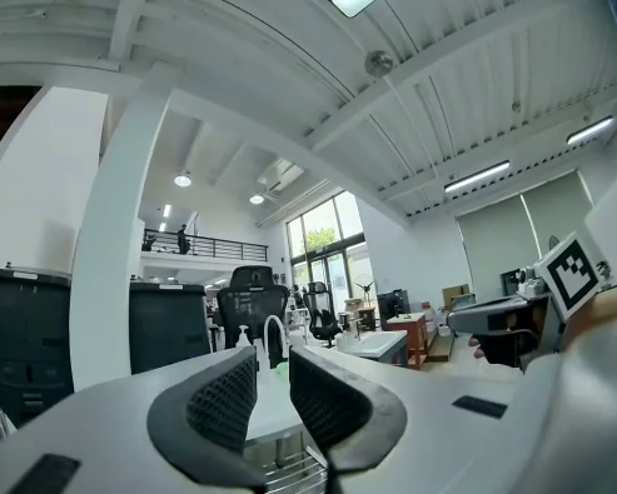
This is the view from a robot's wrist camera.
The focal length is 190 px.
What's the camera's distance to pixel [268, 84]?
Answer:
about 54 in
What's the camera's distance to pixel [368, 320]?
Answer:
about 193 in
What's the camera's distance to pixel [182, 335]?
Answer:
about 34 in
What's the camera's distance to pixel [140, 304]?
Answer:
about 29 in
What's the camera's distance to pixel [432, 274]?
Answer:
about 182 in
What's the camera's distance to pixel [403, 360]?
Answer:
about 65 in
